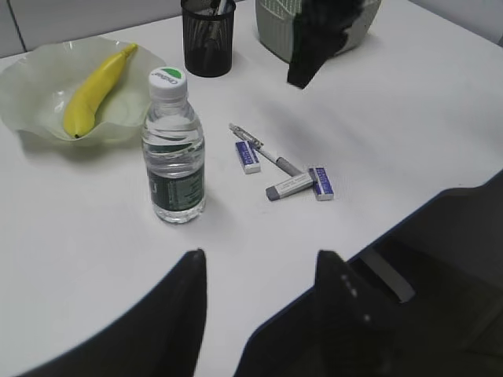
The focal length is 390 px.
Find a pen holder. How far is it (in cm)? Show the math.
Position in the image: (208, 38)
Edge pixels: (183, 38), (232, 38)
Apparent size = 232 − 183 = 49 px
Actual size ≈ 7.5 cm
Distance from the camera = focal length × actual size ÷ apparent size = 390 × 7.5 ÷ 49 = 59.7 cm
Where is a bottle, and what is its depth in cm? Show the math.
Position in the image: (173, 149)
Edge pixels: (143, 145), (204, 145)
Apparent size = 204 − 143 = 61 px
Actual size ≈ 5.6 cm
Distance from the camera = focal length × actual size ÷ apparent size = 390 × 5.6 ÷ 61 = 35.8 cm
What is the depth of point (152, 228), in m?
0.42
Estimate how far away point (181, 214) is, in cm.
41.4
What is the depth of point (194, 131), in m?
0.35
